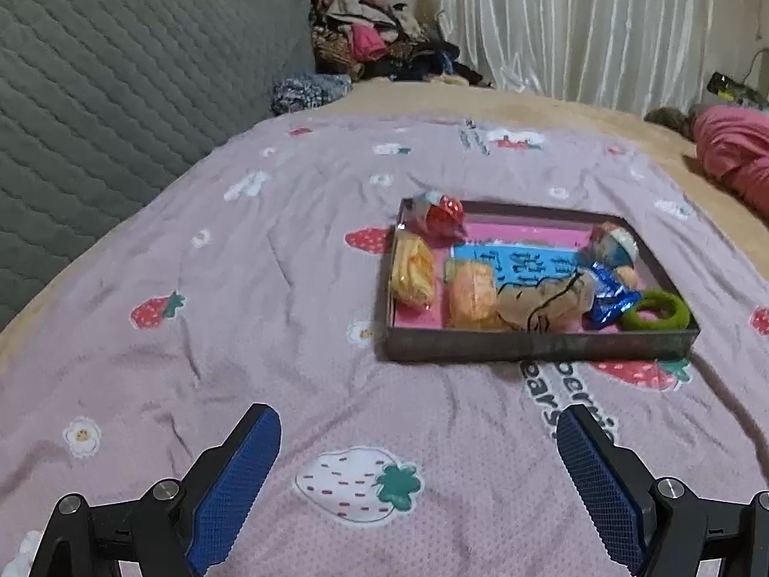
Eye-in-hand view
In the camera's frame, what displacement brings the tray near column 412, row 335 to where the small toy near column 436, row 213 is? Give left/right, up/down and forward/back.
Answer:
right by 2.3 centimetres, up by 12.5 centimetres, forward by 11.9 centimetres
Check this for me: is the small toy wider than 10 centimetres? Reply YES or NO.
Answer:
NO
